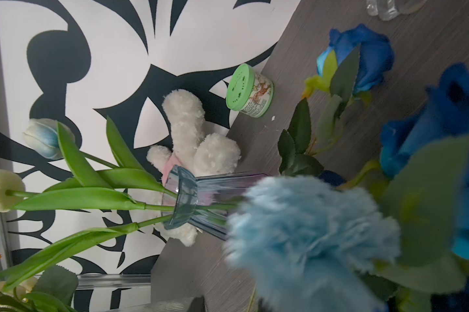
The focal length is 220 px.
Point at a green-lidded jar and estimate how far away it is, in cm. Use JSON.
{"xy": [251, 87], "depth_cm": 33.3}
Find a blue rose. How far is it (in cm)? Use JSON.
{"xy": [377, 53], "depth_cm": 17.3}
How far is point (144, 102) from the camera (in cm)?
41.7
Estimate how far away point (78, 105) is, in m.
0.393
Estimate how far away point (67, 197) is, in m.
0.204
